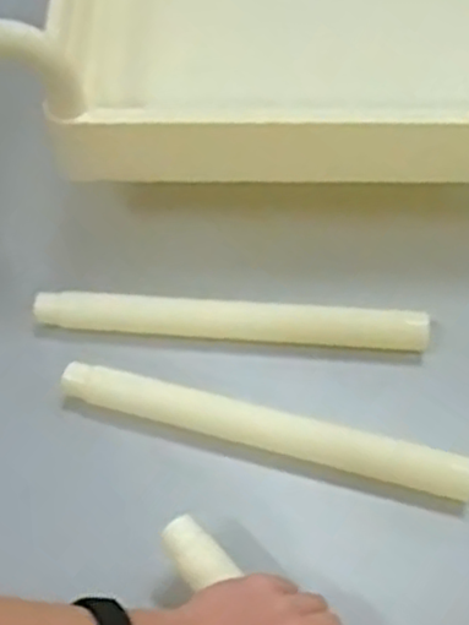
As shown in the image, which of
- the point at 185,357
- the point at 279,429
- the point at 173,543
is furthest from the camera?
the point at 185,357

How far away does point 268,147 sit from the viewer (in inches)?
25.37

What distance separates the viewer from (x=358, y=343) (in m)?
0.671

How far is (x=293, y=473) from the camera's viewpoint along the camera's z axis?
624 mm

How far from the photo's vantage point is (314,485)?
622 mm

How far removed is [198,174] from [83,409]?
0.672ft

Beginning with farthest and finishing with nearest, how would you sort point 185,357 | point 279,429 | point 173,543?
1. point 185,357
2. point 279,429
3. point 173,543

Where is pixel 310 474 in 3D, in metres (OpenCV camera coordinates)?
(0.057, 0.121, 0.625)

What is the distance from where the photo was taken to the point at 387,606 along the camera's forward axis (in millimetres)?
585

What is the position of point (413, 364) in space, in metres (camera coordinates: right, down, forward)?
(0.146, 0.043, 0.679)

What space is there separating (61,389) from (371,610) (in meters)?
0.277

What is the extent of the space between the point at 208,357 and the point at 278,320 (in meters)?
0.064

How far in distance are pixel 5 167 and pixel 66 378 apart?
208 millimetres

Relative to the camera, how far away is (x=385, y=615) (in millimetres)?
582

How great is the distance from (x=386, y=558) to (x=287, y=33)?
0.501 m

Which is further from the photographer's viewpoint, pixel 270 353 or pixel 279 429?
pixel 270 353

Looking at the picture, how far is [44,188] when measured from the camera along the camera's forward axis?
2.337 ft

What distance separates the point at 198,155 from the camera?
653mm

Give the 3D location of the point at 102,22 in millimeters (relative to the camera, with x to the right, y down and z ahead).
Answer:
(-116, -256, 753)

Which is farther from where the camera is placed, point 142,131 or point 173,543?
point 142,131

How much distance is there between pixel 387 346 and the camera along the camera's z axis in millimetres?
666

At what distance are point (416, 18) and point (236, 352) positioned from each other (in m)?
0.391
